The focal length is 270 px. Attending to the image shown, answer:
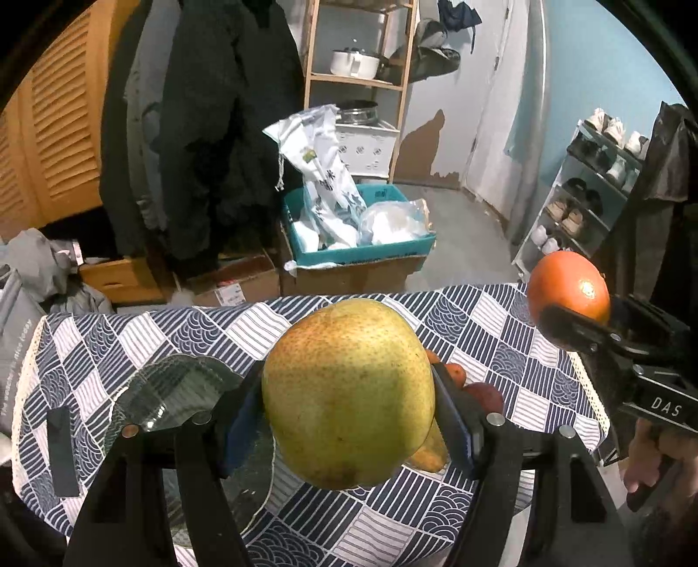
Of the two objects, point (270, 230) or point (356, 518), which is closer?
point (356, 518)

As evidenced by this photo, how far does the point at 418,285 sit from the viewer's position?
1.05 metres

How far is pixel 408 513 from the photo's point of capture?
231 millimetres

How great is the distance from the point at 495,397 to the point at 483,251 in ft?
3.92

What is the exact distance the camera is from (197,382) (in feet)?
1.04

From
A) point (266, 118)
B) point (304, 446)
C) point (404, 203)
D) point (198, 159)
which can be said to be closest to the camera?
point (304, 446)

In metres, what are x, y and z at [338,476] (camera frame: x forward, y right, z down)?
(0.072, -0.003, 0.058)

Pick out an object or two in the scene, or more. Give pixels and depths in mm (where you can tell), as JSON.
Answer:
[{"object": "big yellow-green pear", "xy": [349, 393], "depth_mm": 78}, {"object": "clear round glass plate", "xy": [175, 393]}, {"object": "blue-and-white patterned tablecloth", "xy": [515, 345], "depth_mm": 433}]

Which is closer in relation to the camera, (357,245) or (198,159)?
(198,159)

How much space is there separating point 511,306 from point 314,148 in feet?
1.84

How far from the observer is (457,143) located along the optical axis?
154.1 cm

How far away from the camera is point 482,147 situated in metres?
1.52

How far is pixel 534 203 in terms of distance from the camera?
120.9 cm

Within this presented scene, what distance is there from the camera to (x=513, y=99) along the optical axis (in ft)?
3.72

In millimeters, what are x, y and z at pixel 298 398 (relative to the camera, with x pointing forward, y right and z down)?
(80, -16, 33)

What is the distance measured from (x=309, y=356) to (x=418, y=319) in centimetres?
37.3

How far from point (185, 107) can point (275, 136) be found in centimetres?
19.7

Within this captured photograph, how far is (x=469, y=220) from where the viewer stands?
152.6cm
